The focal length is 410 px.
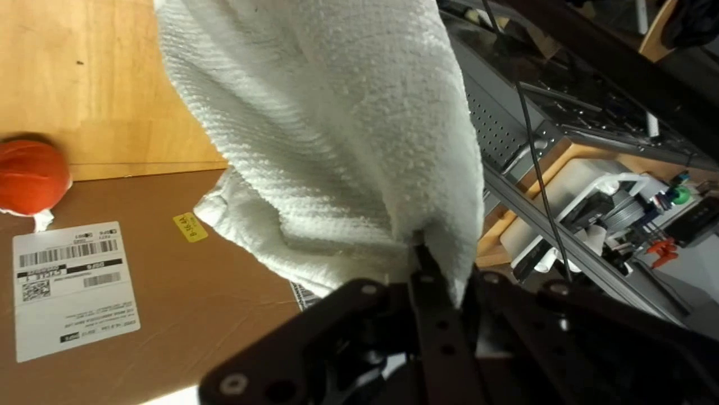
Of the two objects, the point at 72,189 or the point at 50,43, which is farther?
the point at 72,189

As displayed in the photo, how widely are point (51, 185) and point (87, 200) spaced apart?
70 millimetres

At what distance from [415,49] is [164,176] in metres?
0.528

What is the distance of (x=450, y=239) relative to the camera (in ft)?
0.481

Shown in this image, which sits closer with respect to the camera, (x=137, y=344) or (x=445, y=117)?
(x=445, y=117)

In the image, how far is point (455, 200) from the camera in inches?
5.72

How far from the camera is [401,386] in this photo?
8.7 cm

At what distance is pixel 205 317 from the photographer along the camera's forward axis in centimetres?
45.7

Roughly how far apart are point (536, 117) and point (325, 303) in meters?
1.105

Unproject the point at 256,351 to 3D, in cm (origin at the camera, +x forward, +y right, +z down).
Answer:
(9.4, -2.4, 3.3)

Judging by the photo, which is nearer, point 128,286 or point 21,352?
point 21,352

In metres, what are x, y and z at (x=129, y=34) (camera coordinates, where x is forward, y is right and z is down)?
(0.432, -0.243, -0.179)

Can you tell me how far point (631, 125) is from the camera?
1.565 meters

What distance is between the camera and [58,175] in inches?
17.87

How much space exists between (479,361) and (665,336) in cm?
4.7

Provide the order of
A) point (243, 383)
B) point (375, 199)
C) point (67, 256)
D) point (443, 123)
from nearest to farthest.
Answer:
1. point (243, 383)
2. point (443, 123)
3. point (375, 199)
4. point (67, 256)

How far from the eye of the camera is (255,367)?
0.089 m

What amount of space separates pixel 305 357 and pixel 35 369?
41.4cm

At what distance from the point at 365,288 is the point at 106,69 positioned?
1.521ft

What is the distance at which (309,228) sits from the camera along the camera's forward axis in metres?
0.174

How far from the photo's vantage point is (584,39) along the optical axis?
34.7 cm

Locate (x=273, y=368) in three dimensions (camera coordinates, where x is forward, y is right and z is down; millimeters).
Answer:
(89, -19, 35)

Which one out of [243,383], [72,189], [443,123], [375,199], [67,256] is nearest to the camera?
[243,383]
